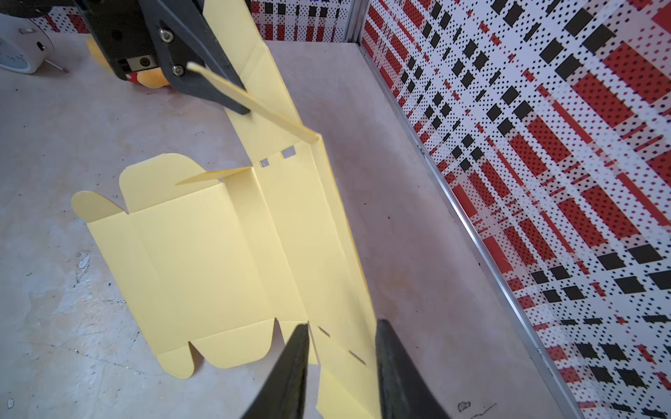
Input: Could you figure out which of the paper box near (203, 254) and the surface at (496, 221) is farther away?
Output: The surface at (496, 221).
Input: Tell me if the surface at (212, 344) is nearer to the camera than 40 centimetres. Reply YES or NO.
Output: YES.
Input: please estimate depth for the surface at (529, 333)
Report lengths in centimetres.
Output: 39.4 centimetres.
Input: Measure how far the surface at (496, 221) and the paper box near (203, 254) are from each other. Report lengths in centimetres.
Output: 48.6 centimetres.
